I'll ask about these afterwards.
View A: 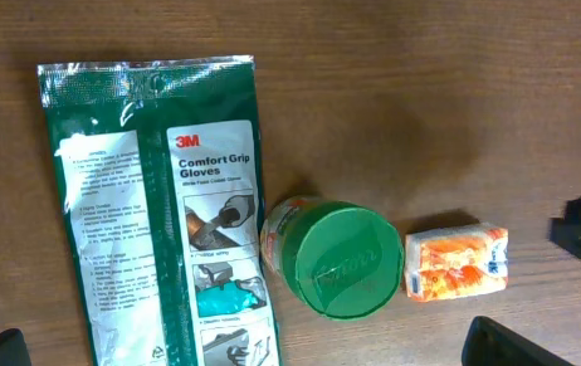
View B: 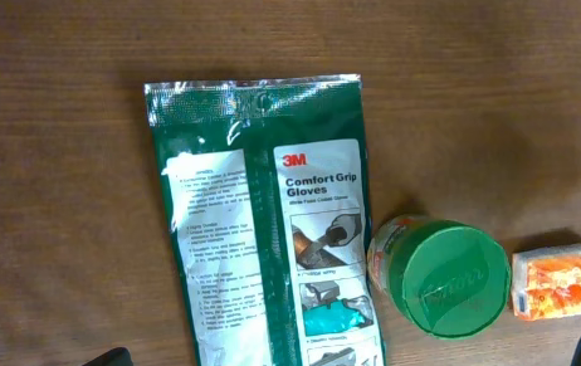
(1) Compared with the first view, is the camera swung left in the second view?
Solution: yes
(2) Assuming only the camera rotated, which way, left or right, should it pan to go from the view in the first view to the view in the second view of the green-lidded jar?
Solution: left
